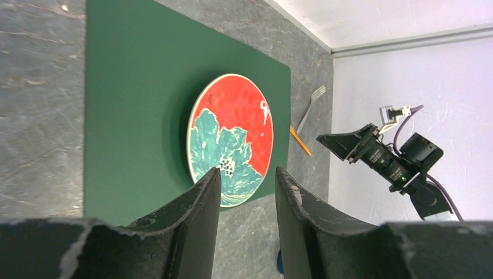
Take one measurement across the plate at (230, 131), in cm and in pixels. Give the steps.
True size ≈ 21.2 cm
Edge pixels: (230, 74), (230, 206)
Size in pixels = 206 − 74 = 132 px
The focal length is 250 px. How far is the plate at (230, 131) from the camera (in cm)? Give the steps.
Distance from the camera = focal length × true size ÷ size in pixels = 250 × 21.2 ÷ 132 = 40.2 cm
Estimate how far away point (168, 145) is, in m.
0.342
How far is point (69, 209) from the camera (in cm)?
24.9
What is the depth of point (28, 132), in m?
0.221
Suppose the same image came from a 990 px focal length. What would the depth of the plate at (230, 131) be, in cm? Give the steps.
Distance from the camera = focal length × true size ÷ size in pixels = 990 × 21.2 ÷ 132 = 159.0 cm
